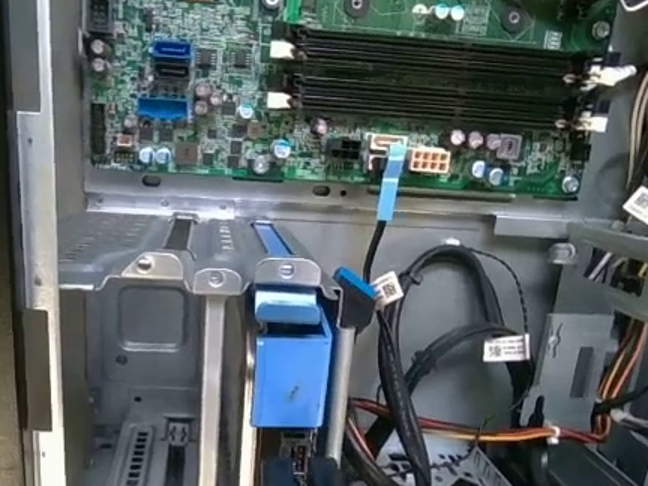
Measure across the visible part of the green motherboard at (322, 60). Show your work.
True size ≈ 23.3 cm
Endpoints: (86, 46), (581, 77)
Apparent size = √((581 − 86)² + (77 − 46)²) = 496 px
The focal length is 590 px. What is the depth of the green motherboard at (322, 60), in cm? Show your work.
Depth = focal length × true size / apparent size = 590 × 23.3 / 496 = 27.7 cm
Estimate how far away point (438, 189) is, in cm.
30.4
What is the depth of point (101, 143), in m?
0.28
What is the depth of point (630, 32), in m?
0.29
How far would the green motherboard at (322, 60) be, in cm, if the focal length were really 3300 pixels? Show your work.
Depth = focal length × true size / apparent size = 3300 × 23.3 / 496 = 155.0 cm
